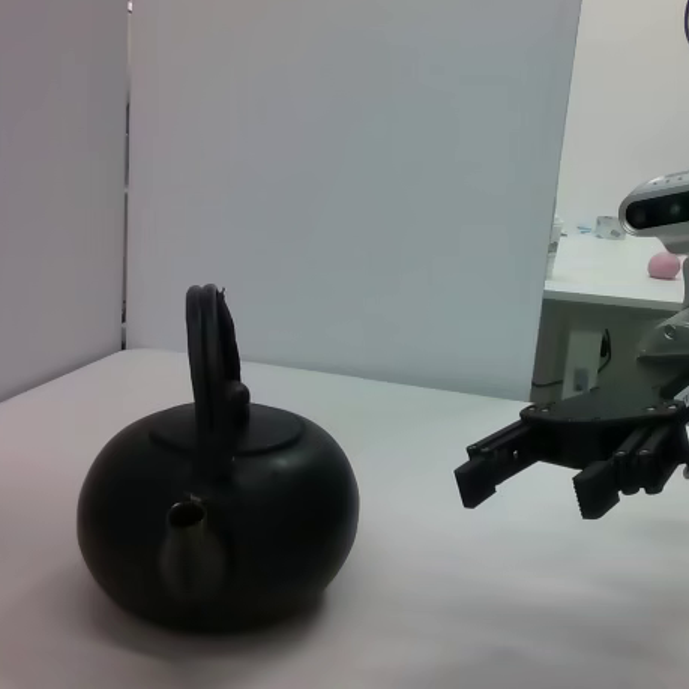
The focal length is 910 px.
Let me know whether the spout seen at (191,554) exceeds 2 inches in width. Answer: No.
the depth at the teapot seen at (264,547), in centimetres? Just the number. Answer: 40.2
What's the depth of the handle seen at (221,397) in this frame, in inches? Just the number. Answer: 16.1
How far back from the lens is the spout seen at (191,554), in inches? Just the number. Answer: 14.0
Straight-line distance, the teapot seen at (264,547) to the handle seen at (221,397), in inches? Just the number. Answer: 2.7
